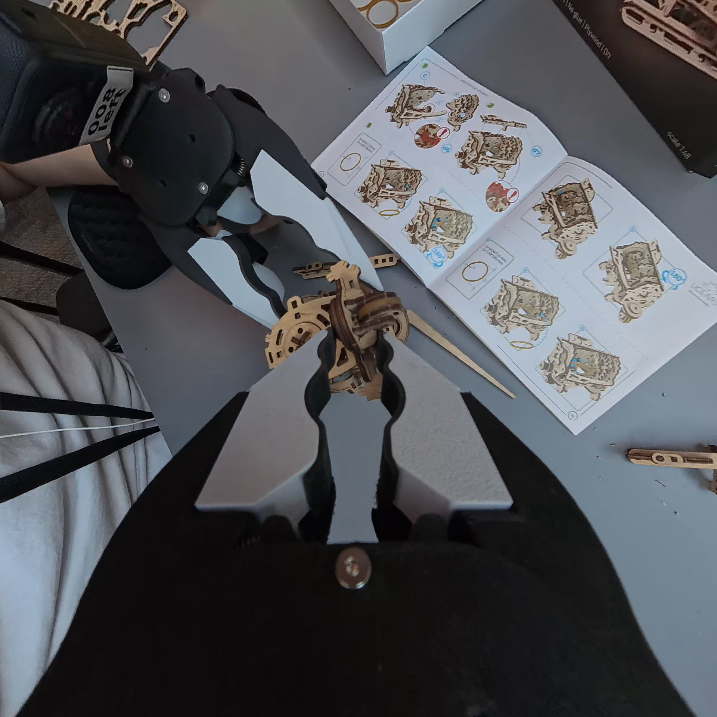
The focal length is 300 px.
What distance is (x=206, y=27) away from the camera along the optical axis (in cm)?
30.1

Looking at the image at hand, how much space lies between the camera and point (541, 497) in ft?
0.213

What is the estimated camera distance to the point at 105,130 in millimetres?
152

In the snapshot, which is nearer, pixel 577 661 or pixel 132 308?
pixel 577 661

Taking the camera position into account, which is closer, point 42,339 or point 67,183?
point 42,339

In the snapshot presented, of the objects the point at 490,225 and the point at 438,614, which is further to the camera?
the point at 490,225

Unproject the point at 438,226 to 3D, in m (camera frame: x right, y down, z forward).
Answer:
(0.061, -0.102, 0.231)

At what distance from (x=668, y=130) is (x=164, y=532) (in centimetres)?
35.1

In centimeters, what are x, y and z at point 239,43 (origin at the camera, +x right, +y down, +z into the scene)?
(-11.6, -30.6, 29.2)

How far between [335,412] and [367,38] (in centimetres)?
31.1

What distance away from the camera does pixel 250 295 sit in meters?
0.195

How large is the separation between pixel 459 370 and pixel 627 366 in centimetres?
11.2

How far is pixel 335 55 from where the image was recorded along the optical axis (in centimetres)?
27.1

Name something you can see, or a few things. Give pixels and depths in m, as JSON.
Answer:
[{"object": "pointed stick", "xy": [461, 357], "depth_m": 0.231}]

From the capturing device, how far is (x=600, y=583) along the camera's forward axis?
5.2 cm

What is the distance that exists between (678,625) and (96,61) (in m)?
0.428

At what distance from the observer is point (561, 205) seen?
21.9cm

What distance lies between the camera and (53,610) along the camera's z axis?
21.1cm
